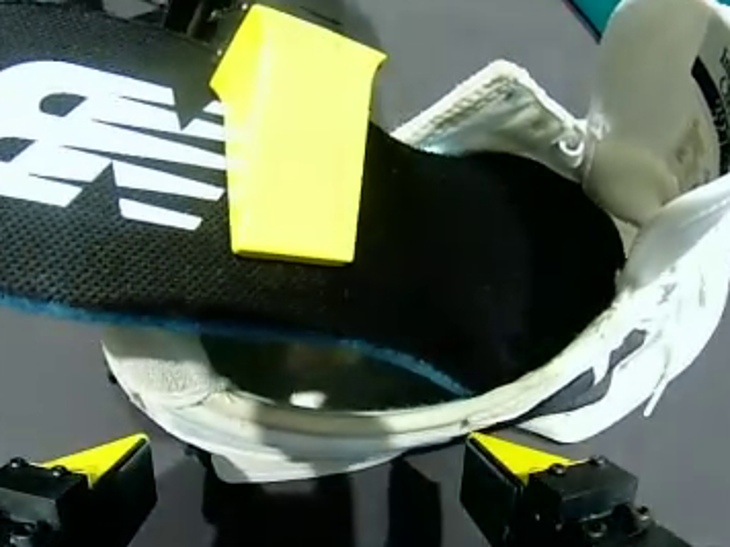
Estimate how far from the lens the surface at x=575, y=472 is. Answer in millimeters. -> Looks like 77 millimeters.
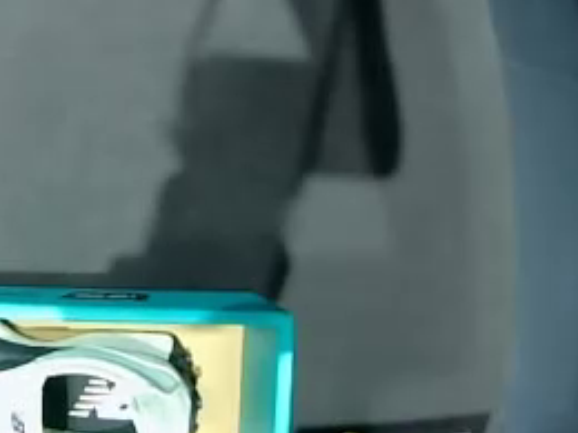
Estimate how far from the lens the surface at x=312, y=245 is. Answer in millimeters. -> Looks like 398 millimeters.
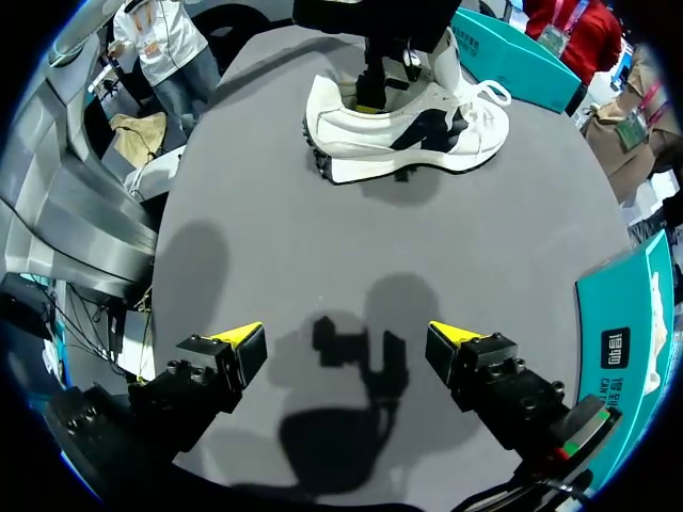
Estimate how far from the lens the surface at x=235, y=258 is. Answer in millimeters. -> Looks like 240 millimeters.
